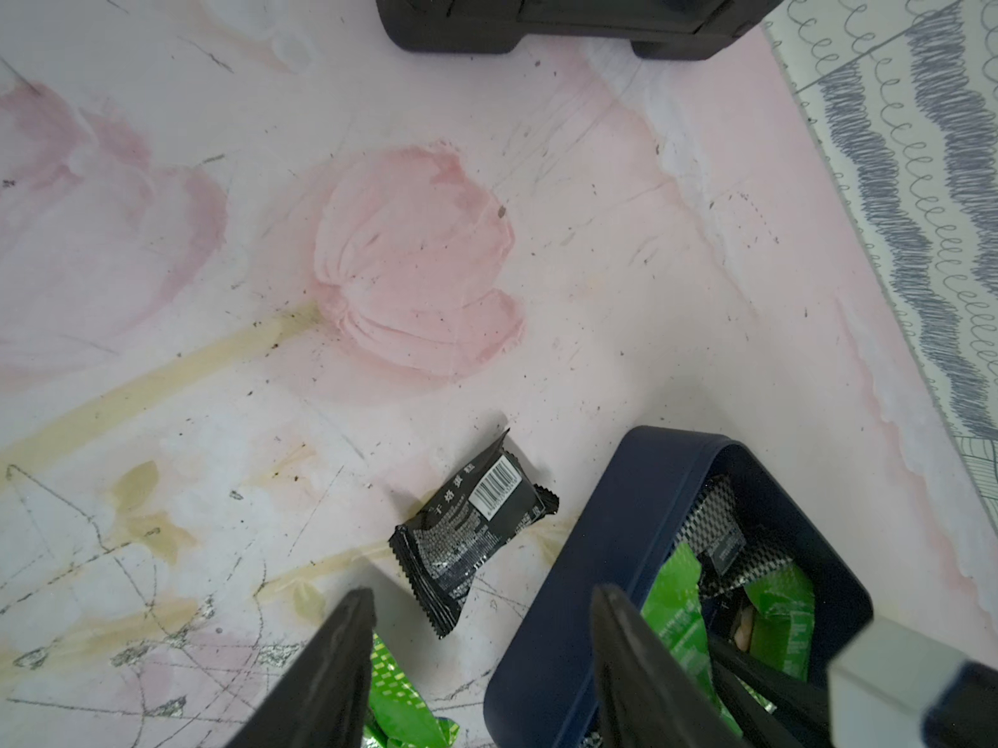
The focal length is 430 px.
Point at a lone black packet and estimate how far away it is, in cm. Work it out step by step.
Pixel: (472, 522)
Endpoints: (412, 590), (529, 480)
Size in pixels = √((529 − 412)² + (590 − 480)²) = 161 px
Physical size ≈ 7.0 cm
Distance from the camera = focal length × physical size ÷ size in pixels = 430 × 7.0 ÷ 161 = 18.7 cm
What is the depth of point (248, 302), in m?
0.18
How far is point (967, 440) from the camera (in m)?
0.48
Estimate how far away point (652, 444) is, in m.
0.24
